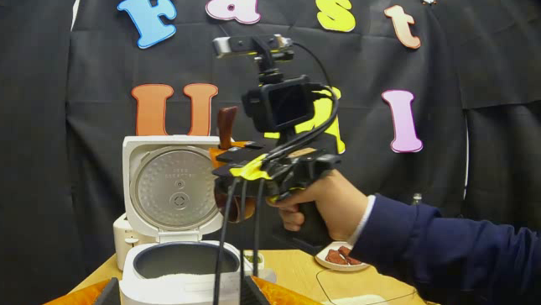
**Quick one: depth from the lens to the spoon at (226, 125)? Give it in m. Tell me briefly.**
The depth is 0.284m.

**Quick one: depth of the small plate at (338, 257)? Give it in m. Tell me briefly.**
The depth is 0.781m.

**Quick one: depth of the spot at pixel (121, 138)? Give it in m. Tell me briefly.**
The depth is 0.851m.

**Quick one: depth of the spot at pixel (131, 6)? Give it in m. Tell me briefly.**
The depth is 0.878m.

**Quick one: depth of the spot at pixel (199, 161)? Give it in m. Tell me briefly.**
The depth is 0.508m.

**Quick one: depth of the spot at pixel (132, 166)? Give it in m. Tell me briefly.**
The depth is 0.454m.

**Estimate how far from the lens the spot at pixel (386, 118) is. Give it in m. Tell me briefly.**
It's about 1.078m away.

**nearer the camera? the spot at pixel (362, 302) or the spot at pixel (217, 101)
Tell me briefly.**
The spot at pixel (362, 302) sits closer.

